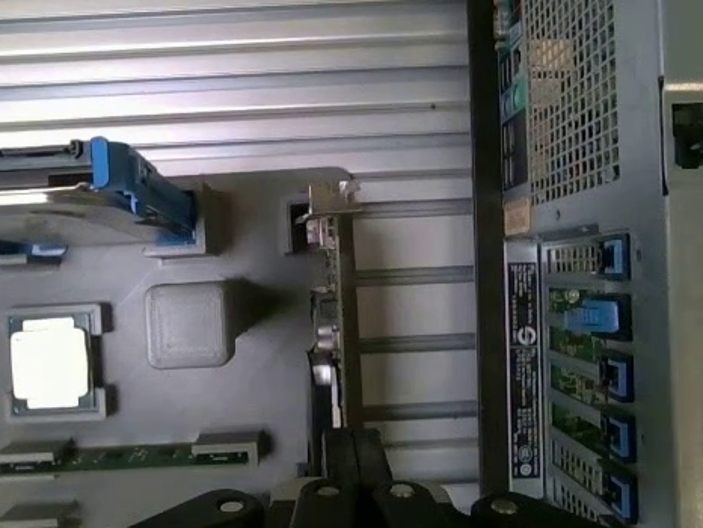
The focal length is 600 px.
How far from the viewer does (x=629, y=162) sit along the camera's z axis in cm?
20.1

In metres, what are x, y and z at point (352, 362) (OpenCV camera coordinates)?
(0.000, 0.056, 0.338)

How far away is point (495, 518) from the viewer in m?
0.100

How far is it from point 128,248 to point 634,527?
276mm

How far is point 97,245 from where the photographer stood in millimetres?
329

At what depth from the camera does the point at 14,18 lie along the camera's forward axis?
34.2 centimetres

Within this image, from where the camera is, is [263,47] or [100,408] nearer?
[100,408]

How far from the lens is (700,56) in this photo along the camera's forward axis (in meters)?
0.183

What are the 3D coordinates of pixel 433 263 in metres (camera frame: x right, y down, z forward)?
(0.047, 0.000, 0.352)

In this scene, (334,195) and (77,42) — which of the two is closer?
(334,195)

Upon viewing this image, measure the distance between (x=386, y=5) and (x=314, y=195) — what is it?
0.187 meters

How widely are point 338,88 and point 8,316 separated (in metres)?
0.229

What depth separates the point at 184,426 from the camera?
33.3 cm

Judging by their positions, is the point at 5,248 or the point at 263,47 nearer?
the point at 5,248

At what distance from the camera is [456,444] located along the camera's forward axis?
34.9 cm

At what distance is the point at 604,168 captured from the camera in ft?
0.720

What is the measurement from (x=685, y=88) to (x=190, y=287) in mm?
166

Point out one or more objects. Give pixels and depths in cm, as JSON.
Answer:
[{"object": "blue-framed hard drive", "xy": [21, 190], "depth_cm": 18.6}, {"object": "grey tray", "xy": [186, 402], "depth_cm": 33.4}, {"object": "open computer case", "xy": [581, 199], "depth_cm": 23.8}, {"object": "processor chip", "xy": [52, 361], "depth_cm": 31.4}, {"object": "gpu", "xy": [326, 328], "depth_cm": 27.1}]
